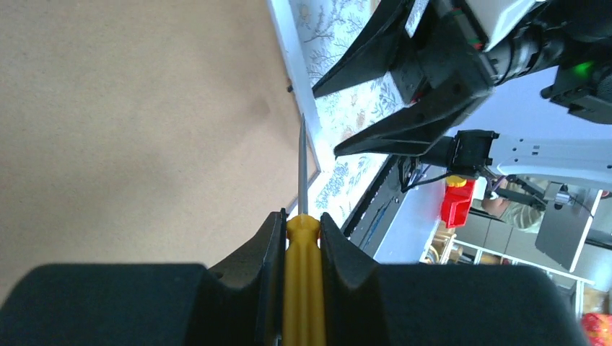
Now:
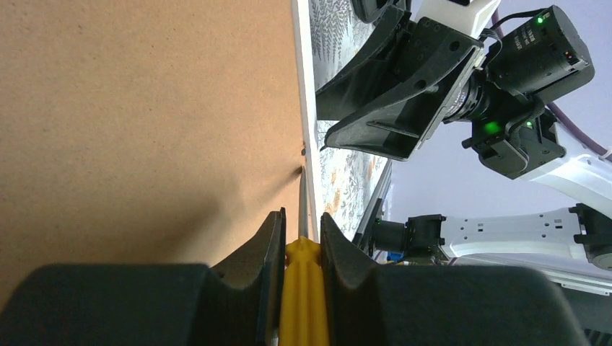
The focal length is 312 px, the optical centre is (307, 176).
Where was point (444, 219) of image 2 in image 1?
[496, 136]
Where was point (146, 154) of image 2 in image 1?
[107, 129]
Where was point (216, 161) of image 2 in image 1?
[178, 119]
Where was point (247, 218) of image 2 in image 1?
[224, 157]
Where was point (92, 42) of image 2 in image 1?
[34, 61]
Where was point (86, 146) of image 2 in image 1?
[55, 134]
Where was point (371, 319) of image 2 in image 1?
on the gripper
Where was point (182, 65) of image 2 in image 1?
[122, 52]
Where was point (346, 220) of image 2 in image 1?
hidden
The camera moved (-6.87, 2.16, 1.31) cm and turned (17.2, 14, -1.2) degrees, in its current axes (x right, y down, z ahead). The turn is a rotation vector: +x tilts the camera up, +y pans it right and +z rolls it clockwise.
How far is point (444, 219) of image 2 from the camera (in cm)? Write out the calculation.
In image 1: (496, 136)
Lens distortion: small
With the camera's turn undone = (496, 136) rotated by (-17.2, -14, 1.2) degrees = (404, 233)
Parallax in x = 404 − 444 = -40 px
Pixels from centre = 404 − 307 = 97 px
Depth = (focal length × move right − pixels from centre × move ahead) / parallax = (312 × (-6.87) − 97 × 1.31) / (-40) = (-2143.44 − 127.07) / (-40) = -2270.51 / (-40) = 56.8 cm
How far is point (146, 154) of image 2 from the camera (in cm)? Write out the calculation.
In image 1: (107, 129)
Lens distortion: small
With the camera's turn undone = (107, 129) rotated by (-17.2, -14, 1.2) degrees = (-23, 218)
Parallax in x = -23 − 146 = -169 px
Pixels from centre = -23 − 307 = -330 px
Depth = (focal length × move right − pixels from centre × move ahead) / parallax = (312 × (-6.87) − (-330) × 1.31) / (-169) = (-2143.44 − (-432.3)) / (-169) = -1711.14 / (-169) = 10.1 cm
